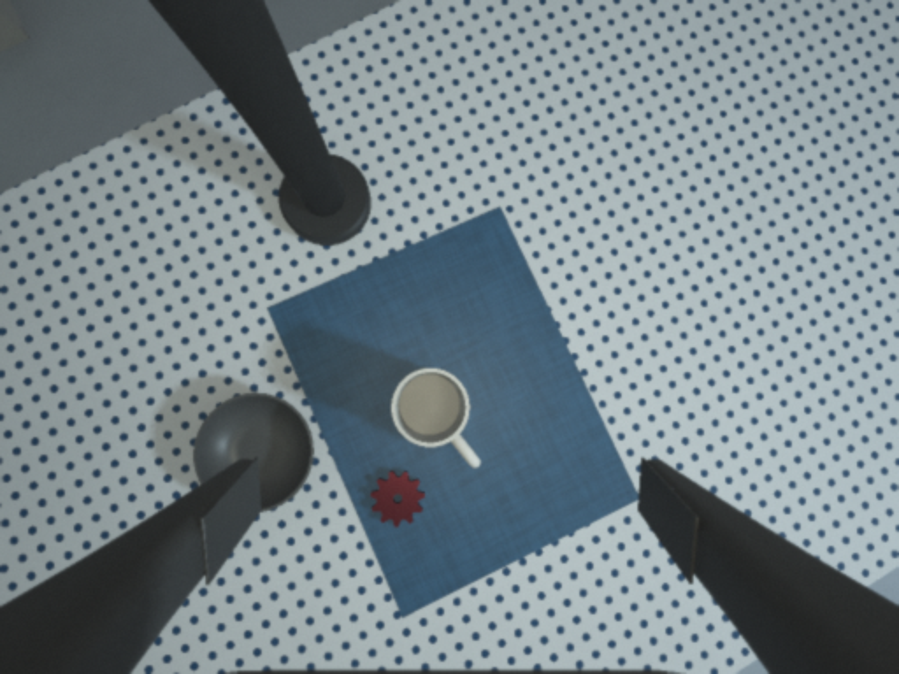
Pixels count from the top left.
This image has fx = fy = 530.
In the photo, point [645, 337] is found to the right of the gripper.
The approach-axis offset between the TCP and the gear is 13.0 inches.
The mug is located 14.5 inches from the end effector's fingertips.
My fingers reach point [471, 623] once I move 0.8 inches right, 11.5 inches down and 12.1 inches forward.
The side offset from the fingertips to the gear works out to 2.2 inches left.
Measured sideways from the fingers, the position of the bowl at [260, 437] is 7.2 inches left.
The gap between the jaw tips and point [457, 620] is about 16.6 inches.
